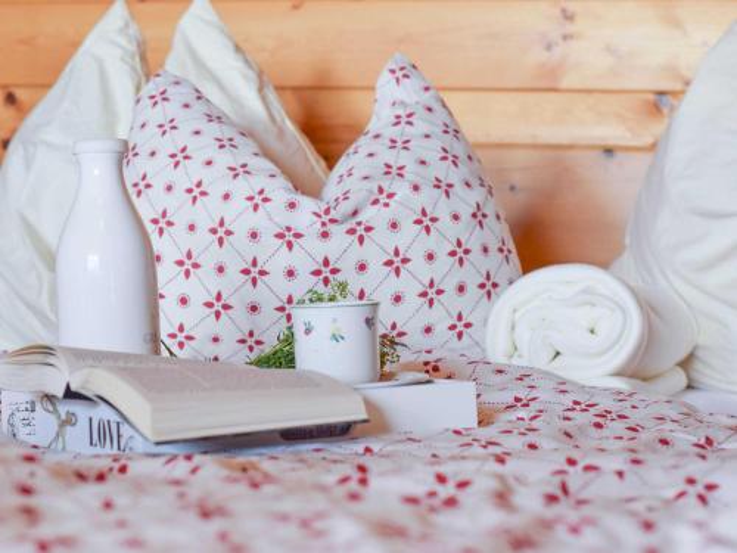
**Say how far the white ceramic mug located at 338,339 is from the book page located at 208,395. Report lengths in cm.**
20.6 centimeters

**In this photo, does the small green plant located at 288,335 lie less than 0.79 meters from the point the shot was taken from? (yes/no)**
no

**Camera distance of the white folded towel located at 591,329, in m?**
1.999 meters

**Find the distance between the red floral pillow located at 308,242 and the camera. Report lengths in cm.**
204.6 centimeters

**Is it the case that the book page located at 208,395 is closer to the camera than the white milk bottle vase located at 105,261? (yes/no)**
yes

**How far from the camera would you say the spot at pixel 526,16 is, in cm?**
253.0 centimeters

